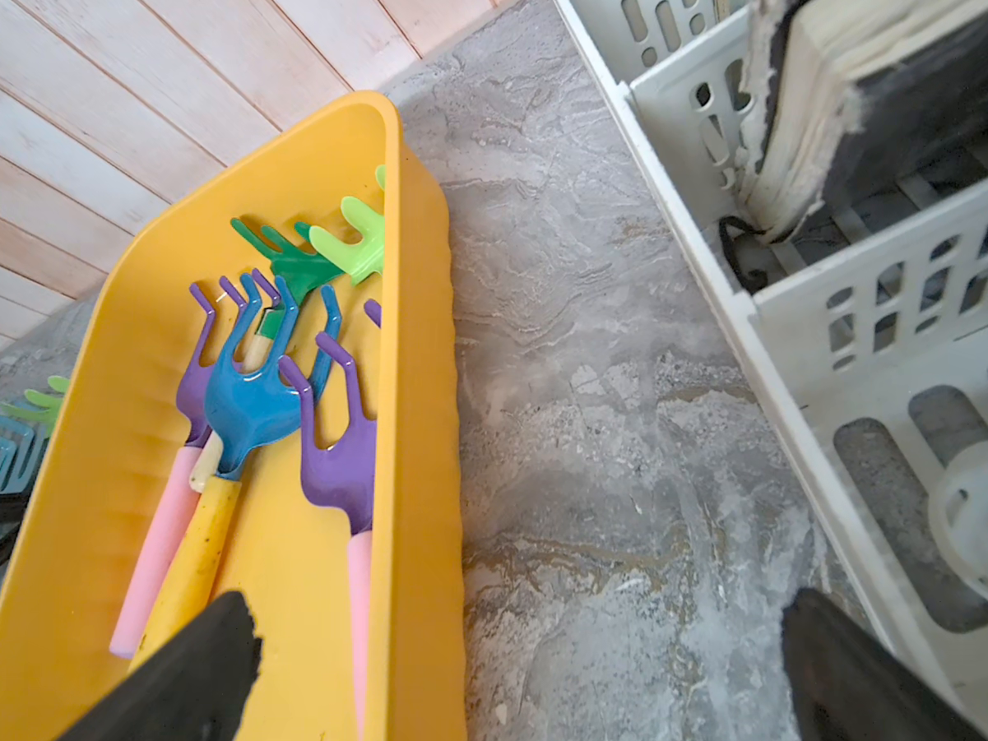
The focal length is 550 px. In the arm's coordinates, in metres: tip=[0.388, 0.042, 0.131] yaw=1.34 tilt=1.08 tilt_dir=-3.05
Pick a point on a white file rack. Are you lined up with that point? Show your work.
White file rack: at (962, 300)
Spot straight below the gripper: (709, 641)
Offset right in the image: about 0.093 m
Offset up in the image: about 0.078 m
Image right, in the arm's axes = (cos(yaw), sin(yaw)) = (cos(1.34), sin(1.34)) = (0.229, 0.973)
Image up, in the arm's axes = (-sin(yaw), cos(yaw)) = (-0.973, 0.229)
Move = offset right * image right + offset up * image up = 0.093 * (0.229, 0.973) + 0.078 * (-0.973, 0.229) = (-0.055, 0.108) m
Target = tip + move = (0.388, 0.042) + (-0.055, 0.108) = (0.333, 0.150) m
Distance to move = sqrt((-0.055)^2 + 0.108^2) = 0.121 m
Lined up (within 0.02 m)? 0.121 >= 0.02, so no
